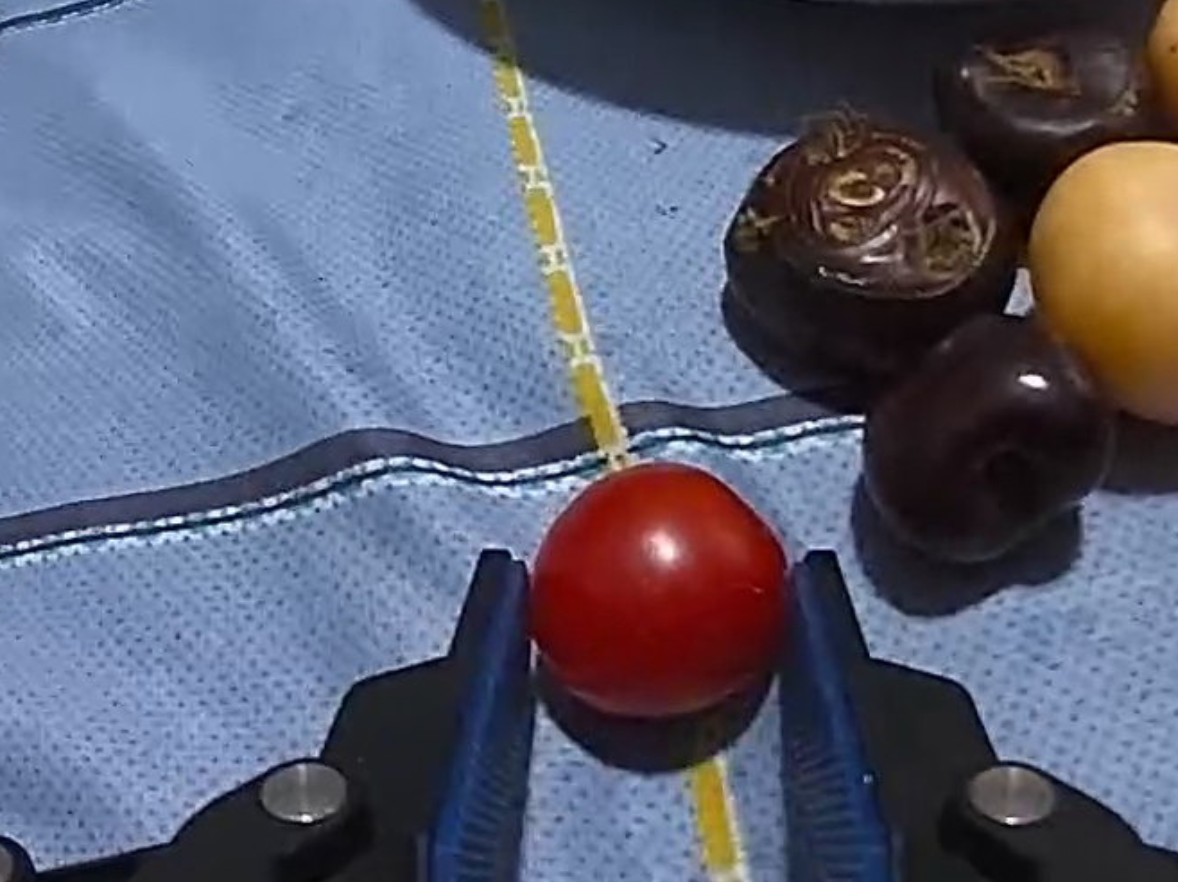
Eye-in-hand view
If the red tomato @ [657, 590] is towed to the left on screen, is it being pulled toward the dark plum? no
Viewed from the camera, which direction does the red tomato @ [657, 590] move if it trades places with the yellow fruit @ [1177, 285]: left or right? right
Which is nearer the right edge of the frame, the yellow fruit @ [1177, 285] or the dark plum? the yellow fruit
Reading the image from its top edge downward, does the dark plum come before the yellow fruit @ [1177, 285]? no
